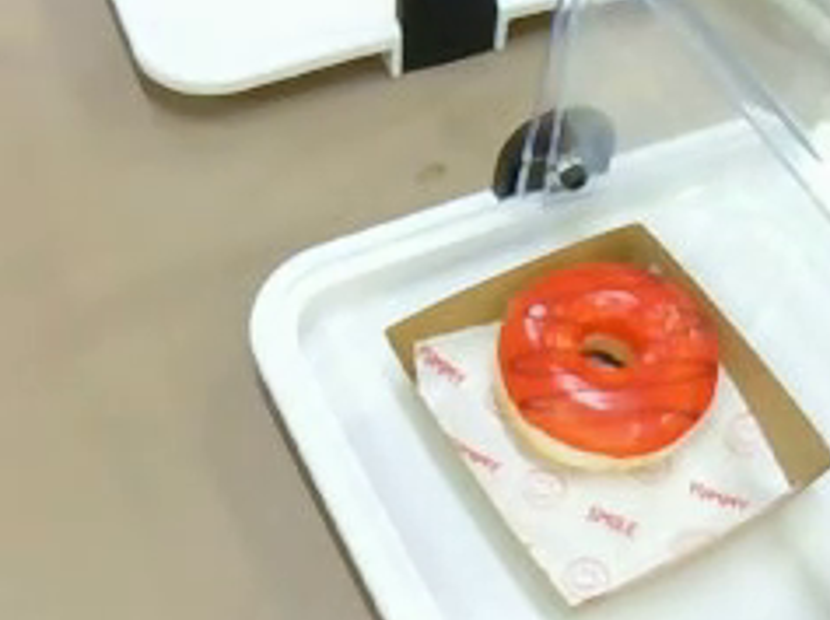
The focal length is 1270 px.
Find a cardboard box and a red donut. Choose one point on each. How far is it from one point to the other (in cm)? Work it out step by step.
Cardboard box: pixel (796, 443), depth ~ 50.1 cm
Red donut: pixel (607, 355), depth ~ 50.9 cm
Gap across the image ~ 8.3 cm
Depth gap = 50.9 - 50.1 = 0.8 cm
Distance = sqrt(gap across the image**2 + depth gap**2) = sqrt(8.3**2 + 0.8**2) = 8.3 cm
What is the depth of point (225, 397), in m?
0.52
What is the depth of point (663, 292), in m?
0.52
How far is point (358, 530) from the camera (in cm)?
46.2
